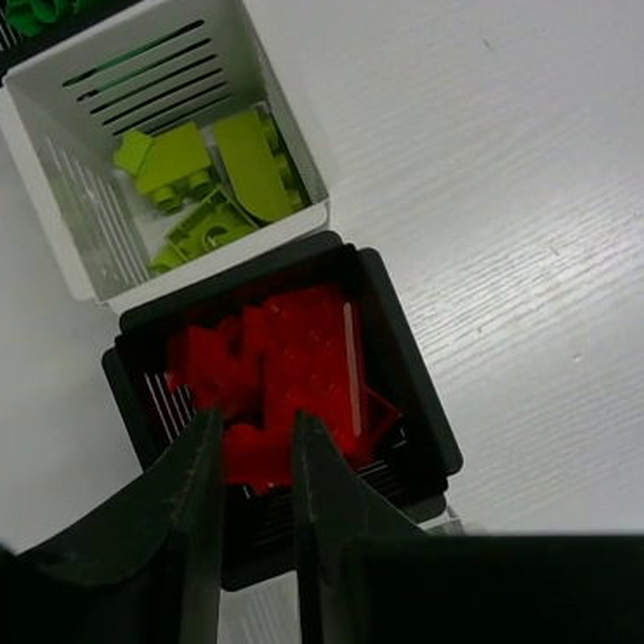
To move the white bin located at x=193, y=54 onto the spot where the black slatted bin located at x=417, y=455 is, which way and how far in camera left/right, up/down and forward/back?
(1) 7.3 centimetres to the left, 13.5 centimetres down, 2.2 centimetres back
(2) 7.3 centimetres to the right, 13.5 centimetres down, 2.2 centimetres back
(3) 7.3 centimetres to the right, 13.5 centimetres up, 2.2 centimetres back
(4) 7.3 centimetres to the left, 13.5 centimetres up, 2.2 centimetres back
2

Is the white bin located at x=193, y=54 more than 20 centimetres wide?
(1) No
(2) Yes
1

